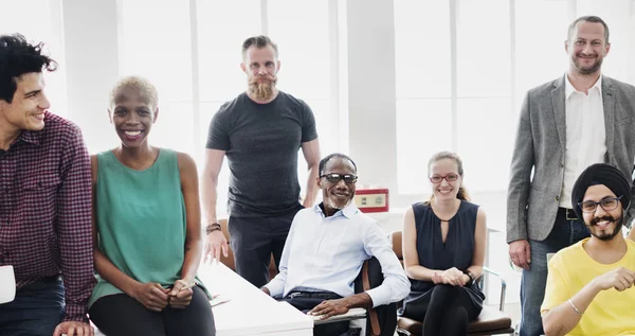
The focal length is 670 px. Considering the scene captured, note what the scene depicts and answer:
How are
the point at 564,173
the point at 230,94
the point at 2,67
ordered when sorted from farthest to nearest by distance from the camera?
the point at 230,94
the point at 564,173
the point at 2,67

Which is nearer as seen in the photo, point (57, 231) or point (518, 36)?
point (57, 231)

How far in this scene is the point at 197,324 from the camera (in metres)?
2.05

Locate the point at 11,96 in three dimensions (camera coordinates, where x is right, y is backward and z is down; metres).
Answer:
(-0.91, -2.01, -0.21)

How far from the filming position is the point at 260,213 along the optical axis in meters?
3.44

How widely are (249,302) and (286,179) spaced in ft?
3.91

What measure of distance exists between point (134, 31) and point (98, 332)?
116 inches

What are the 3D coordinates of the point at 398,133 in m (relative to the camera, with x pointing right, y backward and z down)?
(0.63, -5.24, -0.27)

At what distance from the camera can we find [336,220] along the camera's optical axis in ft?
10.0

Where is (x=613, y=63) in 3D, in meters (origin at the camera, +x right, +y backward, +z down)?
(2.41, -5.48, -0.85)

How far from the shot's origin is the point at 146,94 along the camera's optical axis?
2.25 meters

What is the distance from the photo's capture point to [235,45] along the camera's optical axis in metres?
4.87

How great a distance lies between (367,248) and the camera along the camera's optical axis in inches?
116

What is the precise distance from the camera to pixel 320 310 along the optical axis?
102 inches

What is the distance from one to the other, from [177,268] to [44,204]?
471mm

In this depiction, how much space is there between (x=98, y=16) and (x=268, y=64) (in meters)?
1.56

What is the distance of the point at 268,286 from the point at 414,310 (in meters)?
0.74

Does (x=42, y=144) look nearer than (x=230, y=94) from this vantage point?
Yes

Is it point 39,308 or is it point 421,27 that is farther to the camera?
point 421,27

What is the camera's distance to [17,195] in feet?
6.78

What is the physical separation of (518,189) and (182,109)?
2582mm

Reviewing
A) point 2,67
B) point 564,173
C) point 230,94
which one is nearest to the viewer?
point 2,67

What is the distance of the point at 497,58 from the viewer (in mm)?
5418
